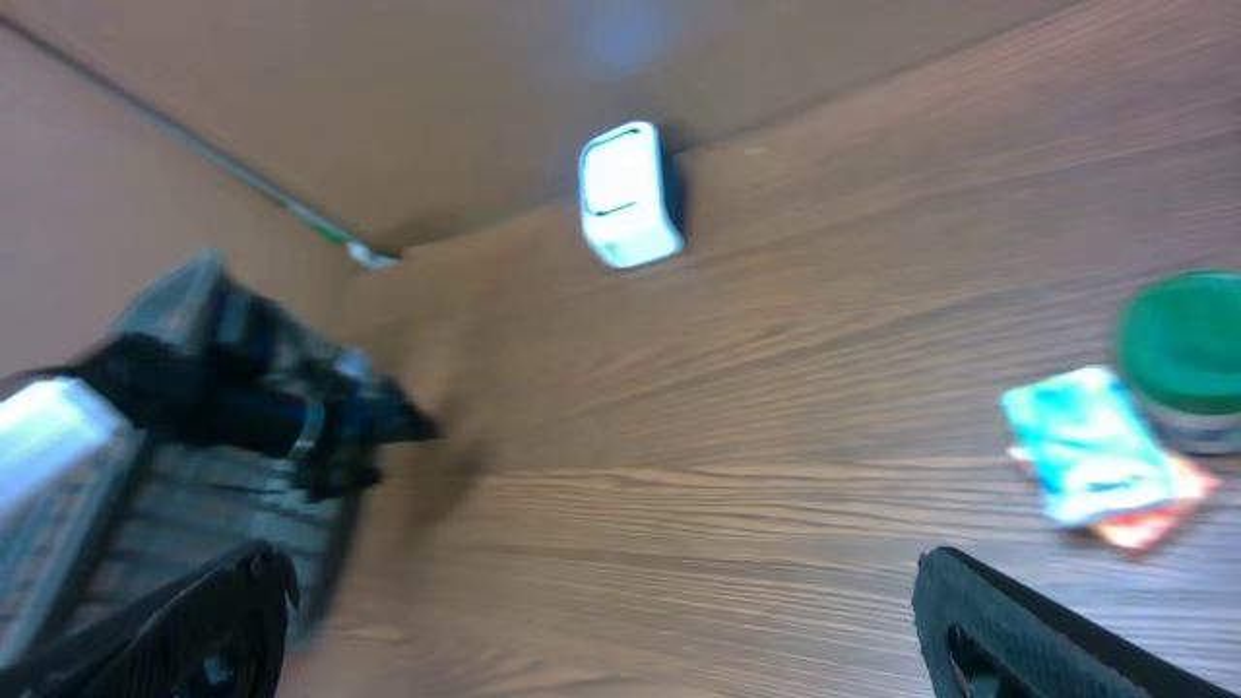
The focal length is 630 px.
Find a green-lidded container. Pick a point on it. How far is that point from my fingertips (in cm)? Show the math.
Where the fingertips would meet: pixel (613, 577), depth ≈ 9.5 cm
Green-lidded container: pixel (1177, 332), depth ≈ 29.7 cm
Forward = object depth - fingertip depth = 29.7 - 9.5 = 20.2 cm
Right of the fingertips ≈ 26.9 cm
Down from the fingertips ≈ -4.1 cm
Distance = sqrt(forward^2 + right^2 + down^2) = sqrt(20.2^2 + 26.9^2 + (-4.1)^2) = 33.9 cm
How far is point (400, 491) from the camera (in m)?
0.750
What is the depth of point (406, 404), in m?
0.594
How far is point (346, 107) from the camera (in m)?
0.790
